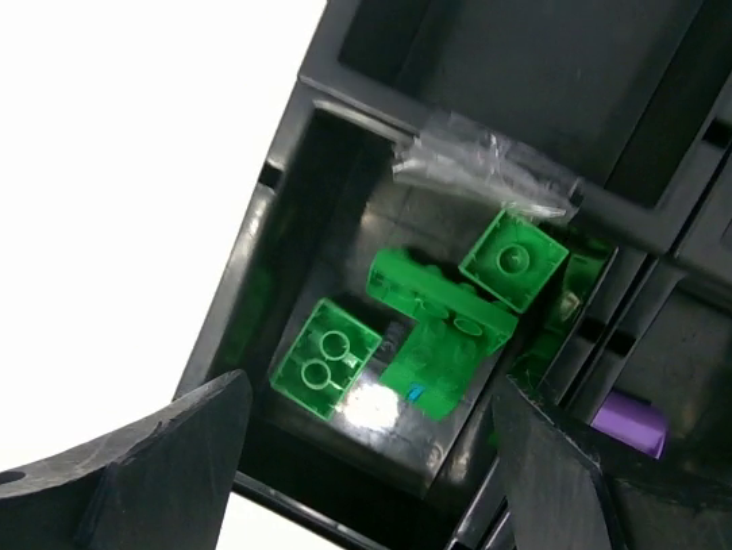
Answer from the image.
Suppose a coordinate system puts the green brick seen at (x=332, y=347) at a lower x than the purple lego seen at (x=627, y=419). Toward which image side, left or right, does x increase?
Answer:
right
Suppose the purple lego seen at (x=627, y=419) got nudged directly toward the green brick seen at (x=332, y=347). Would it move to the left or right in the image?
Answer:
left
